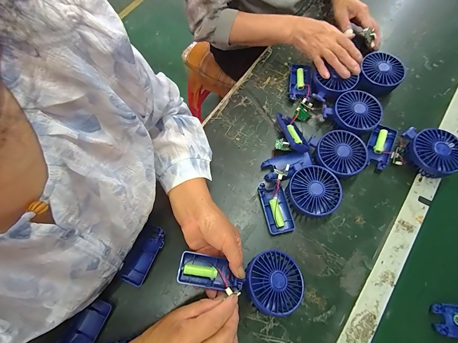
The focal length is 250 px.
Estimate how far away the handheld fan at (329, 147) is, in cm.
46.5
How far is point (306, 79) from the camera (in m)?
0.533
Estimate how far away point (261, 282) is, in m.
0.348
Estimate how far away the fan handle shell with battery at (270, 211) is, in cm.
44.5
